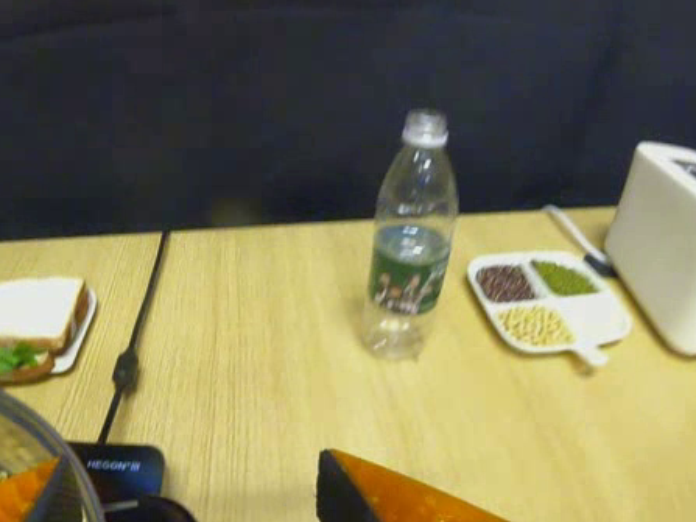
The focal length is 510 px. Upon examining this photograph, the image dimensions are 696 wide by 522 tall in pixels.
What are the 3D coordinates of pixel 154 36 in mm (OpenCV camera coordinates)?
(-217, -314, 521)

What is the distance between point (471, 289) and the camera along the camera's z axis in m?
0.531

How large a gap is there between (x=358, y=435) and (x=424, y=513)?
265mm

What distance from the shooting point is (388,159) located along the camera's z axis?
2.316 ft

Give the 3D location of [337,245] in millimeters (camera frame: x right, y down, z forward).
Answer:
(-12, -21, 599)

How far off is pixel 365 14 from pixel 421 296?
1.383 feet

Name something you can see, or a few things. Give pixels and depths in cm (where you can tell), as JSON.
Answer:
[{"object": "black cable", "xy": [125, 376]}, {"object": "black induction cooktop", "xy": [125, 472], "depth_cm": 26.2}, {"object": "water bottle", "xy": [410, 236]}, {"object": "wooden table", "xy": [281, 376], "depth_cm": 41.3}, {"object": "white toaster", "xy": [693, 248]}, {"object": "divided bean tray", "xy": [542, 301], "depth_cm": 48.6}]

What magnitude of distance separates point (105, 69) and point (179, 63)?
0.316ft

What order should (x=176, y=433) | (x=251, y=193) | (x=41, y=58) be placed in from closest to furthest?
(x=176, y=433) < (x=41, y=58) < (x=251, y=193)

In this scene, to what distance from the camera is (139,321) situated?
435 mm

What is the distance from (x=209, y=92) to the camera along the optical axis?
0.587m

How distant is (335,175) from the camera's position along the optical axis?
27.75 inches

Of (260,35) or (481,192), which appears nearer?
(260,35)

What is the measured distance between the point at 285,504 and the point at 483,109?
2.034 ft

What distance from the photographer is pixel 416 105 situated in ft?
2.174

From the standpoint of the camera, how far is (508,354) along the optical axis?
1.468 ft

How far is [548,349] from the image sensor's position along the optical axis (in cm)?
42.7

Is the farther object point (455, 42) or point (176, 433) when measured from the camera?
point (455, 42)
